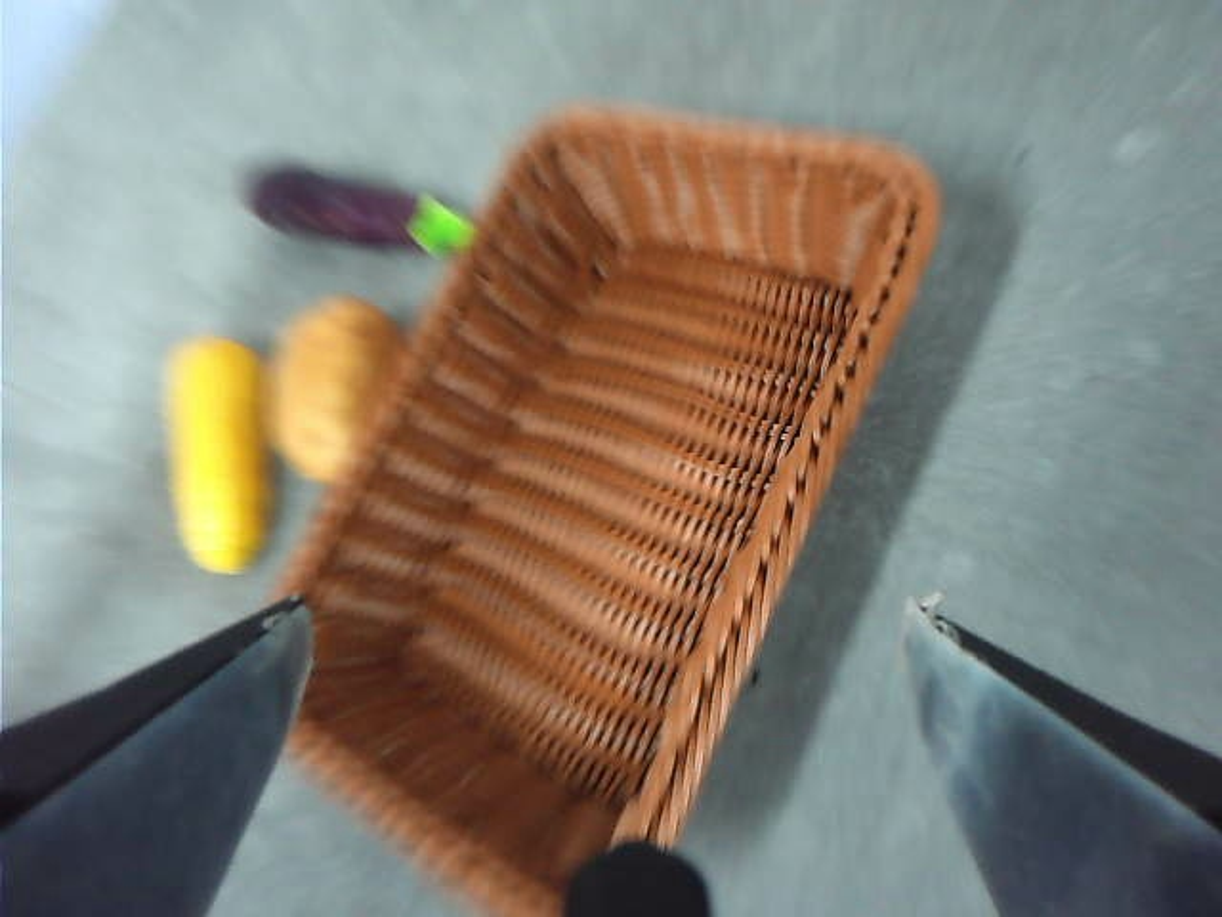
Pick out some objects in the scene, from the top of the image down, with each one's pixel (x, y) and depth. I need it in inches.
1. purple eggplant: [291, 199], 19.2 in
2. yellow corn: [218, 459], 17.2 in
3. brown wicker basket: [548, 572], 14.7 in

